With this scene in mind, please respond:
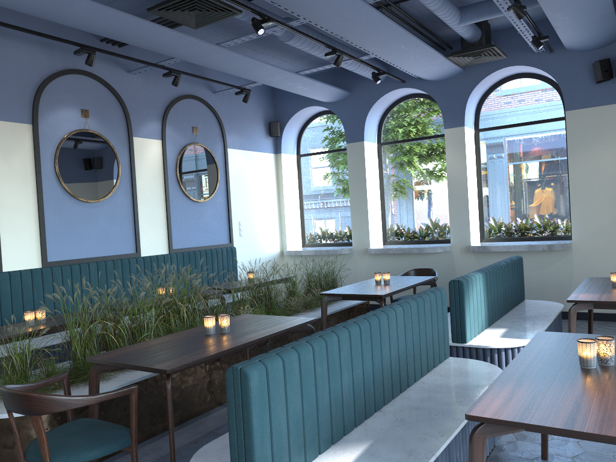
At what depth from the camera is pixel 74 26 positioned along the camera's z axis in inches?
193

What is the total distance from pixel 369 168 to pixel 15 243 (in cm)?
515

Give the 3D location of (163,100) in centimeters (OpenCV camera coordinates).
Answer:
(-196, -177, 723)

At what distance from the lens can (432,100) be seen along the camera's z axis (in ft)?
27.1

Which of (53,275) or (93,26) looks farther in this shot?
(53,275)

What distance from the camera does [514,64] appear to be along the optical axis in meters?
7.14

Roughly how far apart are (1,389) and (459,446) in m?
2.20

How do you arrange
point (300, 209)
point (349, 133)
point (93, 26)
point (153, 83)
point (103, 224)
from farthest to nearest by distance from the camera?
point (300, 209) > point (349, 133) > point (153, 83) > point (103, 224) > point (93, 26)

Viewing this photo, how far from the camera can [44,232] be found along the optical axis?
5.74 metres

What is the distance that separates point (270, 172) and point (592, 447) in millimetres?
6808

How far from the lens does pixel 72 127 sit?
6084mm

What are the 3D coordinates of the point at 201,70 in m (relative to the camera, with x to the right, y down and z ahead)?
(-1.57, -2.37, 7.88)

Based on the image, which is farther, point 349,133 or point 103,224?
point 349,133

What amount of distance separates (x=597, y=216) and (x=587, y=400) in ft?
17.9

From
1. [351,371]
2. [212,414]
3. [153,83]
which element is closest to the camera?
[351,371]

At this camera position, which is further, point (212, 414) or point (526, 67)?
point (526, 67)

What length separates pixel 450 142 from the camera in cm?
766

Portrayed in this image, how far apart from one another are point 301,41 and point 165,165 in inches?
97.5

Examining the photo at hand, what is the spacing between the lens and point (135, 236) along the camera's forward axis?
6.75 m

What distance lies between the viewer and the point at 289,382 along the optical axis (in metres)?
2.15

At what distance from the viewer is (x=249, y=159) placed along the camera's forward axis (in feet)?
28.7

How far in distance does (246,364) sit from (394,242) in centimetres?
692

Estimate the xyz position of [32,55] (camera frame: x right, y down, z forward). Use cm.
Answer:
(-296, -188, 573)
